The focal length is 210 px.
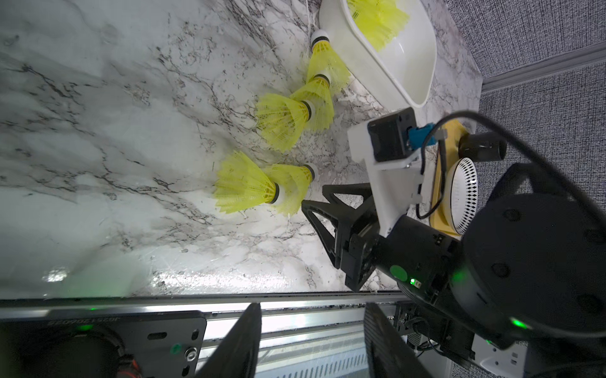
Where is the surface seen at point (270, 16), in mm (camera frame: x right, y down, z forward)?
(-41, -207, 277)

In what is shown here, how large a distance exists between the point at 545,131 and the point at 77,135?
3.474 ft

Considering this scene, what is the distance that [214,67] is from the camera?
0.24 meters

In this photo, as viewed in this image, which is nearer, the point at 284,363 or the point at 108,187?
the point at 108,187

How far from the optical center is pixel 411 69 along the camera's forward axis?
1.473 feet

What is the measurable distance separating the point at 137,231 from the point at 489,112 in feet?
3.48

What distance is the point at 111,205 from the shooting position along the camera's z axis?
0.643 ft

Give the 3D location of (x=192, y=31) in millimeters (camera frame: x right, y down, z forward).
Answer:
(-115, -155, 228)

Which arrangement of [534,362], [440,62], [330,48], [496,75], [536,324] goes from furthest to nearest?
[496,75] → [440,62] → [330,48] → [534,362] → [536,324]

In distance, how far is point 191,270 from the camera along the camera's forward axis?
23.5cm

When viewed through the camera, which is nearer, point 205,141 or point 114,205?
point 114,205

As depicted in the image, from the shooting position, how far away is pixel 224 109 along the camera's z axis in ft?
0.81

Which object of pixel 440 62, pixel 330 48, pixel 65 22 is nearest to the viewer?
pixel 65 22

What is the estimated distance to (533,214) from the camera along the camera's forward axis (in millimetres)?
94

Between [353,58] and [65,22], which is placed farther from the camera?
[353,58]

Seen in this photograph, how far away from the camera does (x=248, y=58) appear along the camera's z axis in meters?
0.26

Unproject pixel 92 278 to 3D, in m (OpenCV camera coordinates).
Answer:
(-0.186, 0.074, 0.191)

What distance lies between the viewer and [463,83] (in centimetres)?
65.7

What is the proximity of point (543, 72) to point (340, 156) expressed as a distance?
2.774 ft

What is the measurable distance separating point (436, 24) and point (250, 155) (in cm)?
60.5

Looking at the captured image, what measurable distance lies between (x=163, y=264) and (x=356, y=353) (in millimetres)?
370

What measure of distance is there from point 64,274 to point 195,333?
0.13m

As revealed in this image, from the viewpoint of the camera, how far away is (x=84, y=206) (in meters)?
0.19
